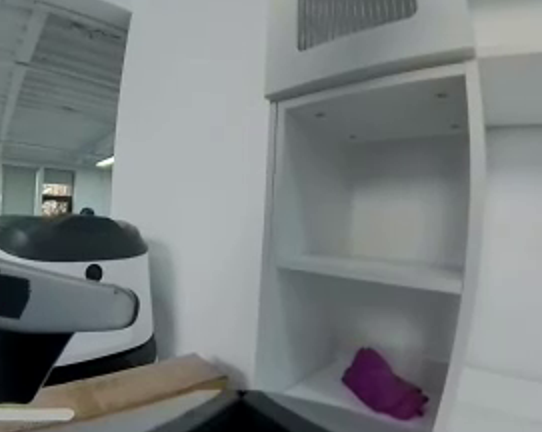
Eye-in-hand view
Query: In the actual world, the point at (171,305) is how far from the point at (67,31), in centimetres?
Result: 219.6 centimetres
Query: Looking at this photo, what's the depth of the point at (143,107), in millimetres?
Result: 1308 millimetres
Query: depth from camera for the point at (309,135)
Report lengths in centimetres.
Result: 50.5 centimetres
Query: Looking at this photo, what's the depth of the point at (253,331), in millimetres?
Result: 775 millimetres
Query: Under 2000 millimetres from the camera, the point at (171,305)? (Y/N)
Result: Y
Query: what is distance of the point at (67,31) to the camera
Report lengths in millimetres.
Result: 1792 millimetres
